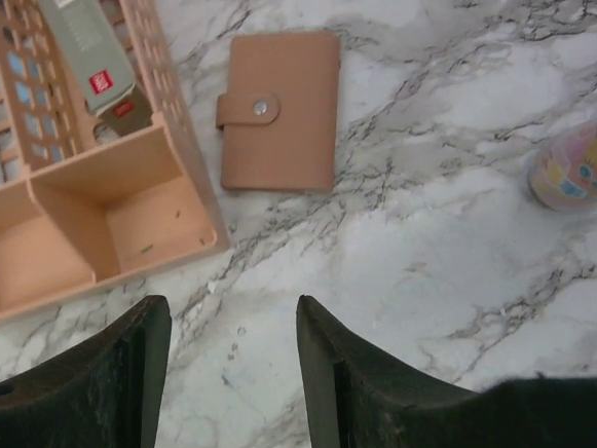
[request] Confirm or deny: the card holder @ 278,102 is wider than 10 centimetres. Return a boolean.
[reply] false
